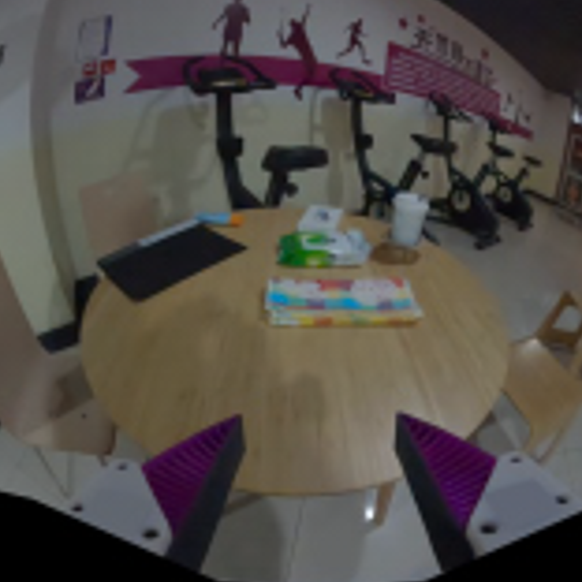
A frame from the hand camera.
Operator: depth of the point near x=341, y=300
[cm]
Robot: Its depth is about 60 cm.
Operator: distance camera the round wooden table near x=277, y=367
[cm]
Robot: Looks like 48 cm.
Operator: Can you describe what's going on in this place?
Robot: A round wooden table holds a few everyday items, including a white cup, a green-and-white package and a colourful patterned bundle. Behind it, exercise bikes stand along a pale wall decorated with sports figures. The gripper's two purple-faced fingers are in the foreground.
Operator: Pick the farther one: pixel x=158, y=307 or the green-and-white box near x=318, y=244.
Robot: The green-and-white box near x=318, y=244.
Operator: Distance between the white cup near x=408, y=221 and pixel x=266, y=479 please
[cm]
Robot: My estimate is 65 cm.
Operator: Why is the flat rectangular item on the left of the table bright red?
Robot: It isn't red; it's black.
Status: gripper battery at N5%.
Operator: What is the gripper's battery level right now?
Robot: The gripper's battery is at N5%.
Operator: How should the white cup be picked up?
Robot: Gently by its sides, kept upright.
